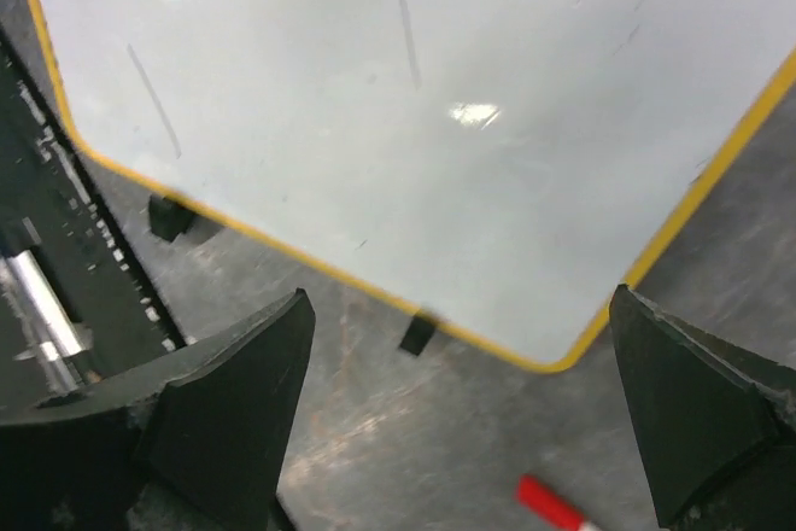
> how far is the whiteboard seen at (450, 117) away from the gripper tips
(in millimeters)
81 mm.
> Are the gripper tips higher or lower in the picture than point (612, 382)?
Higher.
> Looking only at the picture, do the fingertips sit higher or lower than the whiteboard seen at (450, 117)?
Lower.
